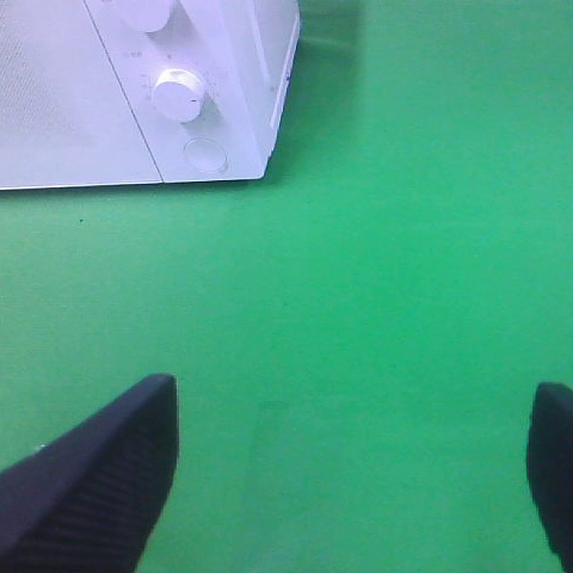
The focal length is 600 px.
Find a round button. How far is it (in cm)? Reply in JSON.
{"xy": [179, 92], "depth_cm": 44.0}
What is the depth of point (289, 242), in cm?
49.5
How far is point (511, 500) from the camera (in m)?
0.351
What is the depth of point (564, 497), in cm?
10.6
